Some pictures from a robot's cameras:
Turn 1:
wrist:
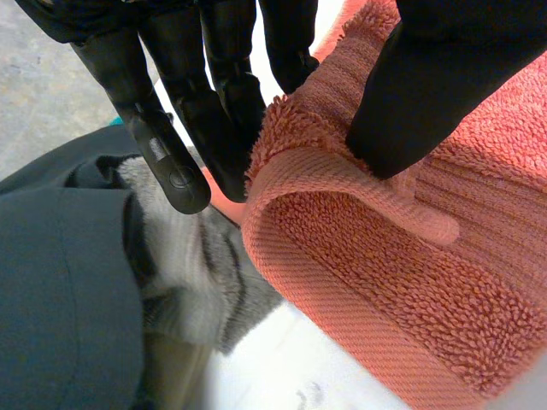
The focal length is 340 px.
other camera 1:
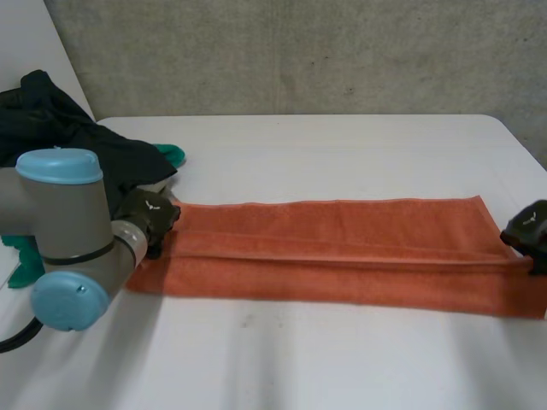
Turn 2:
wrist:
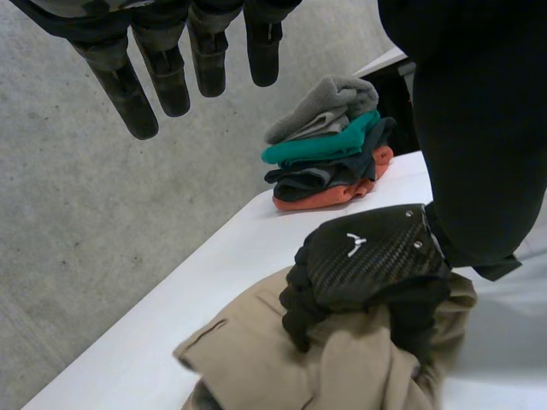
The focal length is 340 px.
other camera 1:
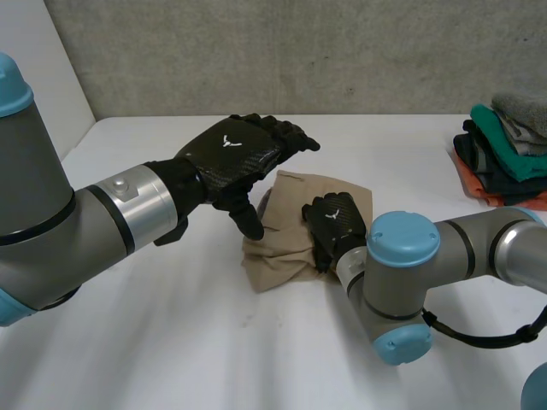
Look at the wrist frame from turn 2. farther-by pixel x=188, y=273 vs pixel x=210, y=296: 147 mm
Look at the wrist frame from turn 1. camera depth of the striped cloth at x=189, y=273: 169 mm
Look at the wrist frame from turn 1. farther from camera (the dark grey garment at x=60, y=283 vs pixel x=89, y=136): Pixel x=89, y=136
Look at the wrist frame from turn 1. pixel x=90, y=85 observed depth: 547 mm
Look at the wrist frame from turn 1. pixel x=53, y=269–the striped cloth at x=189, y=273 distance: 60 mm
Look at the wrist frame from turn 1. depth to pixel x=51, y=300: 147 mm
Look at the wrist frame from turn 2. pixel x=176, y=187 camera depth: 808 mm
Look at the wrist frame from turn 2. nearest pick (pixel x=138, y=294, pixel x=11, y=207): Pixel x=11, y=207
